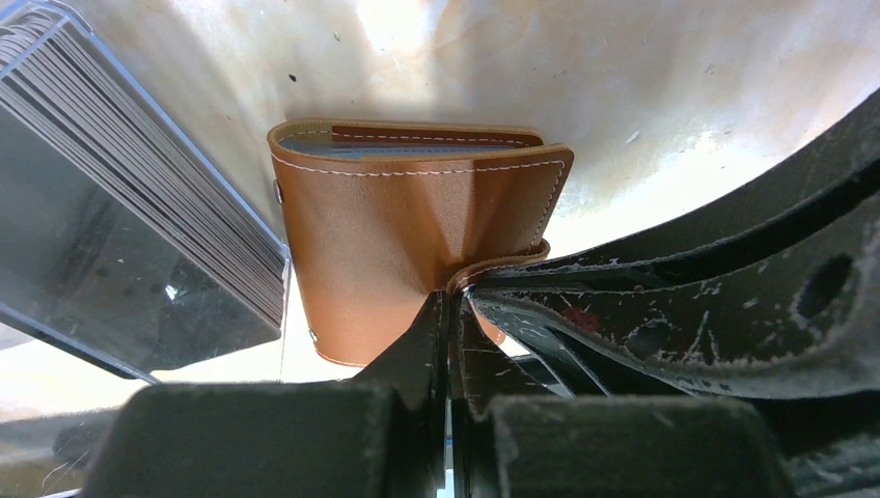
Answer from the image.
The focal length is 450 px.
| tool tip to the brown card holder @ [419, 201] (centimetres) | 4 |
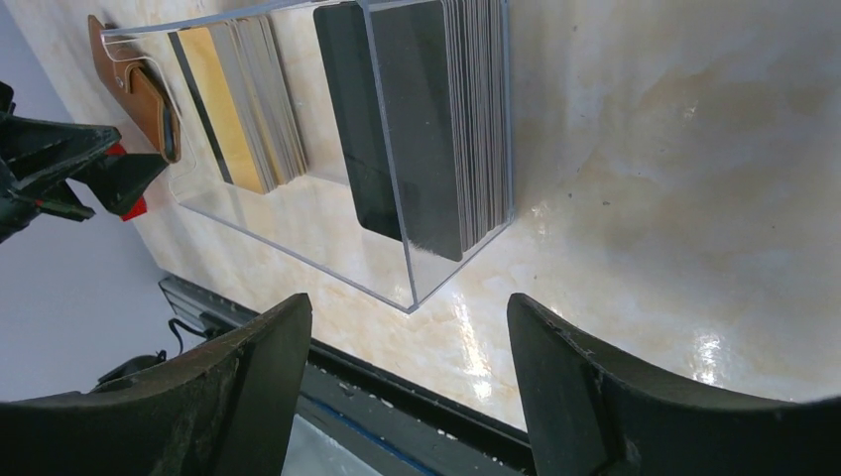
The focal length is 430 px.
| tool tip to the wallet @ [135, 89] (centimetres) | 35 |
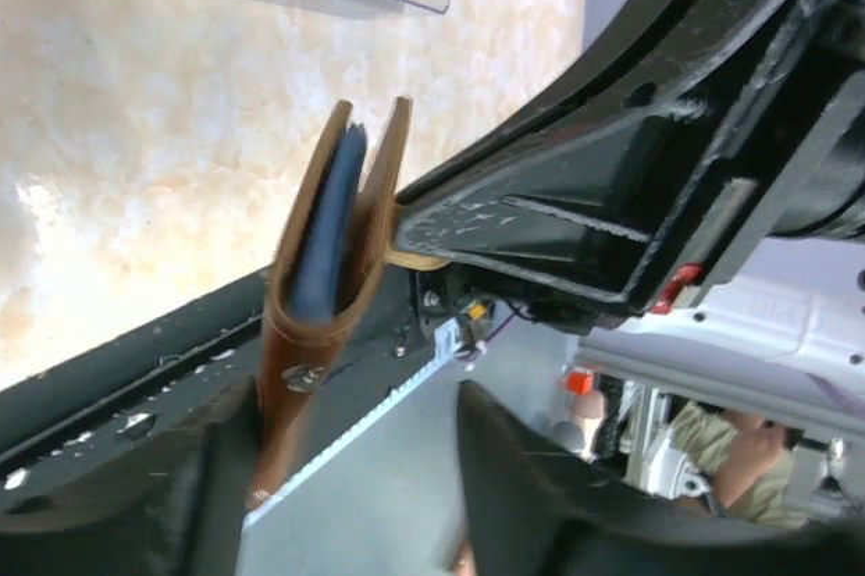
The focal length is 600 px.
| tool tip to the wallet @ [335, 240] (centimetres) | 4 |
